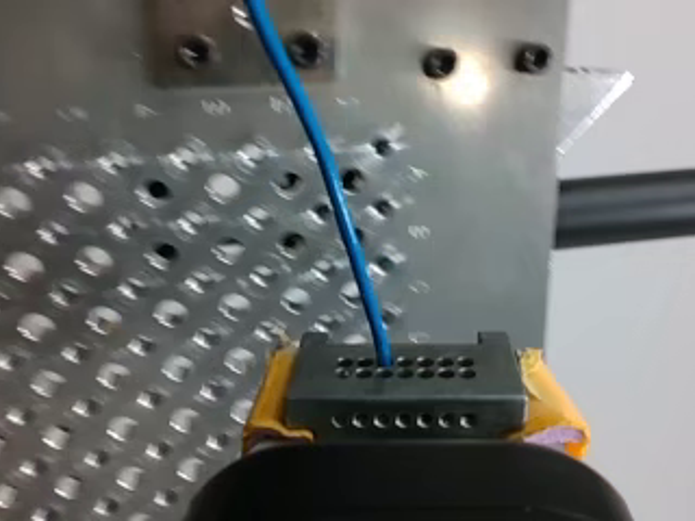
### Say whether the spot at pixel (407, 209) is located less than 4 inches from the camera that shot this.
No

### Report the depth value at the spot at pixel (387, 305). A rough figure will do.
Approx. 9 inches

### Could you estimate how far the spot at pixel (396, 137) is from the camera? A rough figure will do.
Approx. 8 inches

### Assess if the spot at pixel (604, 155) is at a larger distance from the camera than the spot at pixel (140, 87).
Yes

### Tell me how far into the scene the spot at pixel (426, 53) sits, measured from the camera. A rough figure will do.
Approx. 8 inches

### What's the depth to the spot at pixel (122, 61)? A rough figure will do.
Approx. 8 inches

### need distance the spot at pixel (407, 209) to the spot at pixel (396, 137)
A rough figure will do.
Approx. 1 inch

### What distance separates the spot at pixel (604, 155) from the spot at pixel (140, 87)? A rough figure will do.
Approx. 7 inches

